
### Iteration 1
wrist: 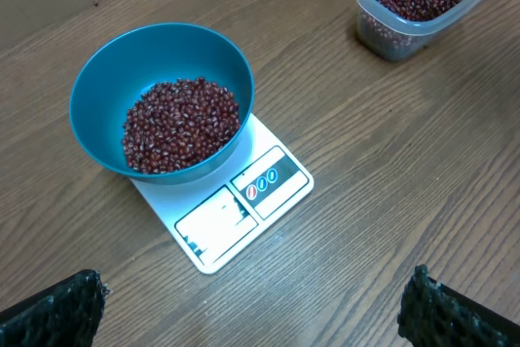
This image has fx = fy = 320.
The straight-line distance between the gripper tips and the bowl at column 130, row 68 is 31.2 cm.

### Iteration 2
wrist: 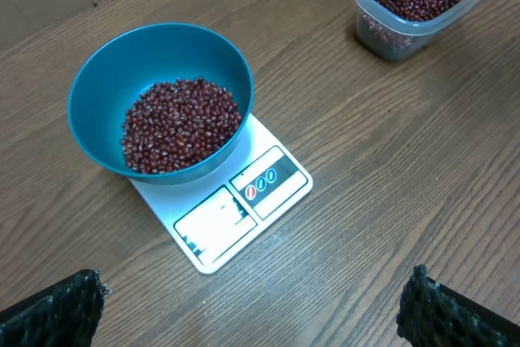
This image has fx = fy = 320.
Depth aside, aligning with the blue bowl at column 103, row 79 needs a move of 15.3 cm to the left and 2.0 cm up.
